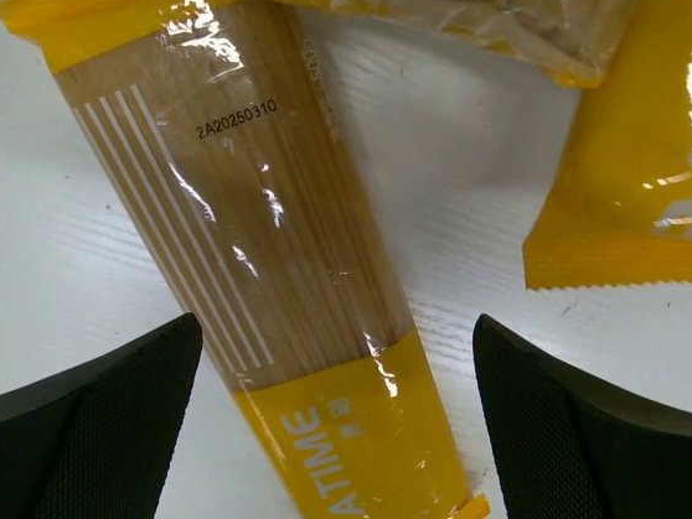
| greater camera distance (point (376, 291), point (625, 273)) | Point (376, 291) |
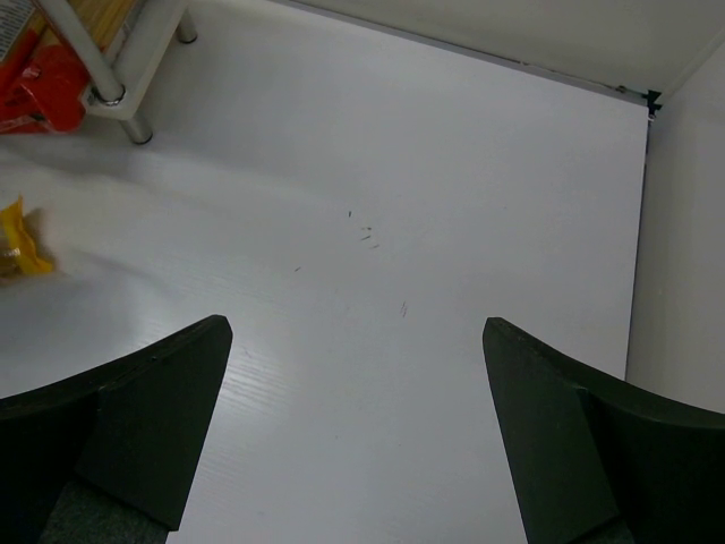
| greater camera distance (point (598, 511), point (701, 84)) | Point (701, 84) |
